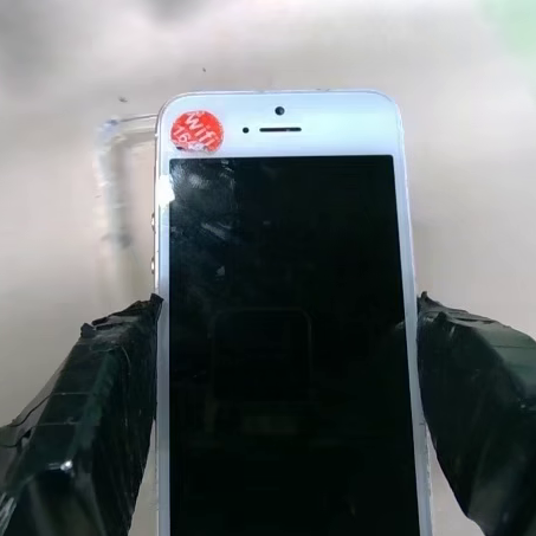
How much is the width of the small red sticker located at (x=198, y=130) in m?
Just about 0.012 m.
How far from the small red sticker located at (x=198, y=130) is the smartphone located at (x=292, y=443) in m?
It's about 0.071 m.
